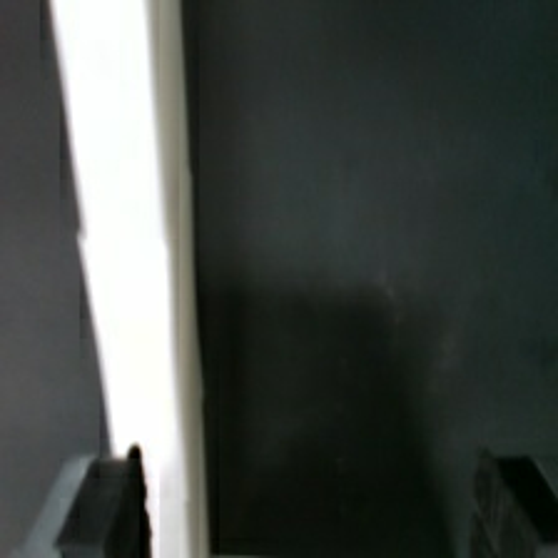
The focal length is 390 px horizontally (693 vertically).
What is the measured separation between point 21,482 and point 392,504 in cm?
15.6

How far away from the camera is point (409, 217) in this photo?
0.131m

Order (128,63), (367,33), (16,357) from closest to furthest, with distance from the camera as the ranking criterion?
(128,63) → (367,33) → (16,357)

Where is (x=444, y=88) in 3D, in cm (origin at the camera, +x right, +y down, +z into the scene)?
(4.9, -3.1, 11.9)

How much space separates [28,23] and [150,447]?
0.078 meters

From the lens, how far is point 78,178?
99 millimetres

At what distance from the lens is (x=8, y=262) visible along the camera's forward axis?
0.444ft

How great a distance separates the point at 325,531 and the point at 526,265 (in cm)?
9.9

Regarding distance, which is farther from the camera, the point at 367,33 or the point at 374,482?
the point at 374,482

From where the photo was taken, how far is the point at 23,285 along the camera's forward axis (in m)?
0.138

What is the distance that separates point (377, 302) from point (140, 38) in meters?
0.090

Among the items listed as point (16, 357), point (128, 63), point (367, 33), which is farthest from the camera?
point (16, 357)

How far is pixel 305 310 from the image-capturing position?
141 mm

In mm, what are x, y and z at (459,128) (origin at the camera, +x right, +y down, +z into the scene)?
(55, -25, 122)

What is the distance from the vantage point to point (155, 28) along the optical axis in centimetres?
9.4

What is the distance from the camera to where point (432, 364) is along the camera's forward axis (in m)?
0.148

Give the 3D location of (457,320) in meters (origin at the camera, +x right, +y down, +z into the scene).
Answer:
(0.063, 0.009, 0.142)

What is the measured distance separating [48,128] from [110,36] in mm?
47

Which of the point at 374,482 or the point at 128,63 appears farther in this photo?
the point at 374,482

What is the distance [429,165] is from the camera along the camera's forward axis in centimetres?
12.6

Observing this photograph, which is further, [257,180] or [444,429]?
[444,429]

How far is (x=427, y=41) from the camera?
0.376ft

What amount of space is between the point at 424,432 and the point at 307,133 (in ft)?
0.277
